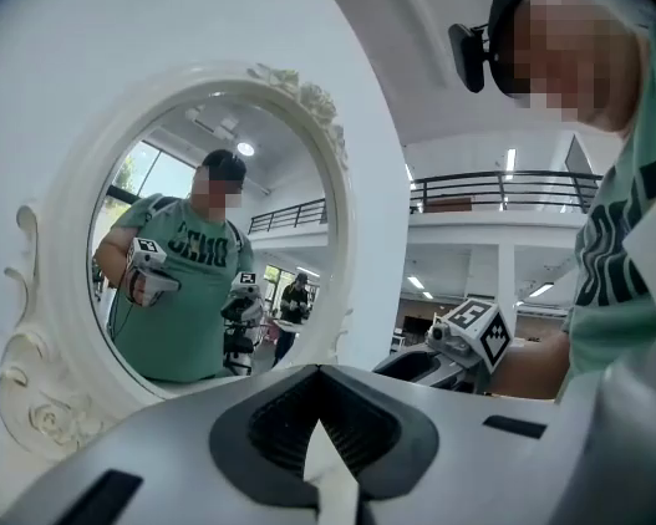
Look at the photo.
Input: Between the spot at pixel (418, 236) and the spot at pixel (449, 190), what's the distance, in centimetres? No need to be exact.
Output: Approximately 118cm.
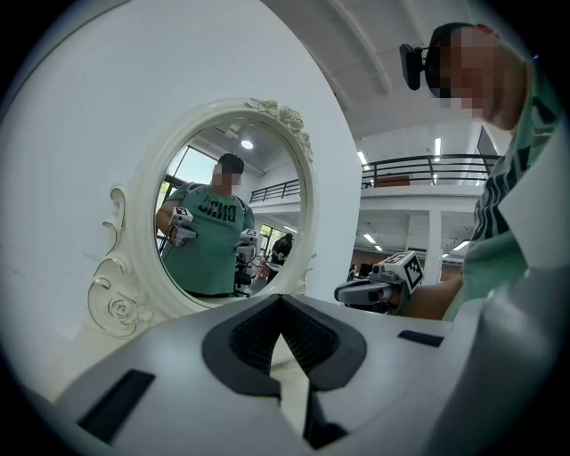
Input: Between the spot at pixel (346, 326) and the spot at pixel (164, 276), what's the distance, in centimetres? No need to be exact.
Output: Approximately 32cm.
